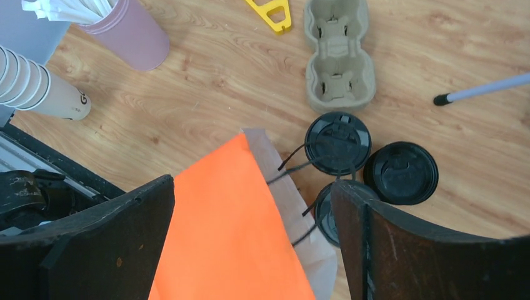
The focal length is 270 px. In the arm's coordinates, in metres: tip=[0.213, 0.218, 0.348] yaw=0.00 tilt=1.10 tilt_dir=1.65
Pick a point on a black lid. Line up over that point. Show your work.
Black lid: pixel (337, 135)
Where the gripper would land: (288, 199)
Offset right in the picture ≈ 0.076 m
Offset up in the picture ≈ 0.081 m
Picture right, in the arm's axes = (cos(yaw), sin(yaw)) = (cos(0.00), sin(0.00)) = (1.000, 0.000)
Picture up, in the arm's axes = (-sin(yaw), cos(yaw)) = (0.000, 1.000)
Move = offset right * picture right + offset up * picture up = 0.076 * (1.000, 0.000) + 0.081 * (0.000, 1.000) = (0.076, 0.081) m
Target = tip + move = (0.213, 0.218) + (0.076, 0.081) = (0.289, 0.299) m
Length of the move = sqrt(0.076^2 + 0.081^2) = 0.111 m
Lined up to begin with (within 0.02 m)? 0.111 >= 0.02, so no
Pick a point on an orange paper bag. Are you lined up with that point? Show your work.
Orange paper bag: pixel (210, 237)
Where the gripper would land: (288, 199)
Offset right in the picture ≈ -0.093 m
Offset up in the picture ≈ -0.052 m
Picture right, in the arm's axes = (cos(yaw), sin(yaw)) = (cos(0.00), sin(0.00)) = (1.000, 0.000)
Picture up, in the arm's axes = (-sin(yaw), cos(yaw)) = (0.000, 1.000)
Move = offset right * picture right + offset up * picture up = -0.093 * (1.000, 0.000) + (-0.052) * (0.000, 1.000) = (-0.093, -0.052) m
Target = tip + move = (0.213, 0.218) + (-0.093, -0.052) = (0.120, 0.166) m
Length of the move = sqrt((-0.093)^2 + (-0.052)^2) = 0.107 m
Lined up (within 0.02 m)? 0.107 >= 0.02, so no
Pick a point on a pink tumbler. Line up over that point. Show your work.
Pink tumbler: pixel (127, 31)
Where the gripper would land: (288, 199)
Offset right in the picture ≈ -0.263 m
Offset up in the picture ≈ 0.281 m
Picture right, in the arm's axes = (cos(yaw), sin(yaw)) = (cos(0.00), sin(0.00)) = (1.000, 0.000)
Picture up, in the arm's axes = (-sin(yaw), cos(yaw)) = (0.000, 1.000)
Move = offset right * picture right + offset up * picture up = -0.263 * (1.000, 0.000) + 0.281 * (0.000, 1.000) = (-0.263, 0.281) m
Target = tip + move = (0.213, 0.218) + (-0.263, 0.281) = (-0.050, 0.499) m
Length of the move = sqrt((-0.263)^2 + 0.281^2) = 0.385 m
Lined up to begin with (within 0.02 m)? 0.385 >= 0.02, so no
